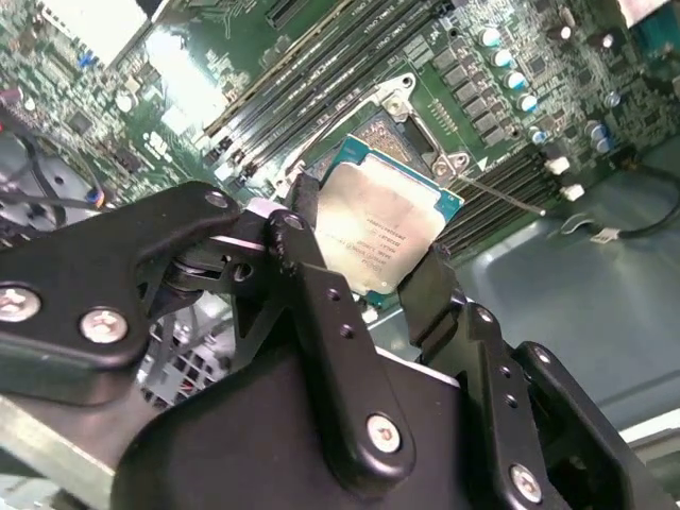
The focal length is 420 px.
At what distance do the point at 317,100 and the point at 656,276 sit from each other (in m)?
0.19

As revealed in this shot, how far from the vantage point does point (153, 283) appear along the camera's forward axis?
0.290ft

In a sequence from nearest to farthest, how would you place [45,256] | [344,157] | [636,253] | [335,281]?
[45,256]
[335,281]
[344,157]
[636,253]

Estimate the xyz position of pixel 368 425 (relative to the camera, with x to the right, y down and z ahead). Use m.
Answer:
(0.004, 0.025, 0.061)

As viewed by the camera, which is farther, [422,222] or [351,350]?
[422,222]

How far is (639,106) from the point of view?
9.11 inches

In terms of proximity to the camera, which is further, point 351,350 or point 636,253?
point 636,253

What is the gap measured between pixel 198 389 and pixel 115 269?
0.945ft

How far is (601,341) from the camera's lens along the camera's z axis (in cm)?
18.8

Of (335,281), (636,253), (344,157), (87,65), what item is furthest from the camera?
(87,65)

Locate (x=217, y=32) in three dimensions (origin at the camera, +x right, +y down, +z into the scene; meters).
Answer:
(-0.064, -0.116, 0.220)

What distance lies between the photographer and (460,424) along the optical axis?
82 mm

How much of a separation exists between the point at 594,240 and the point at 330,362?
0.22 meters

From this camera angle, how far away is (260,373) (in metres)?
0.07

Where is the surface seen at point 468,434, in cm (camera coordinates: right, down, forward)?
(2.5, 3.5, 8.0)

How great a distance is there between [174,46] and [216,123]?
0.145 feet

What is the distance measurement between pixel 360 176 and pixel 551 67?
15.9 cm

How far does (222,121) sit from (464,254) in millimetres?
174

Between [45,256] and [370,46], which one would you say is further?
[370,46]

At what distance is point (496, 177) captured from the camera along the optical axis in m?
0.25

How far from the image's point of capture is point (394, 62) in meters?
0.22

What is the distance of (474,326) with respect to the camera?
0.11m

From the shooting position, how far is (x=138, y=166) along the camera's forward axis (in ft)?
0.85
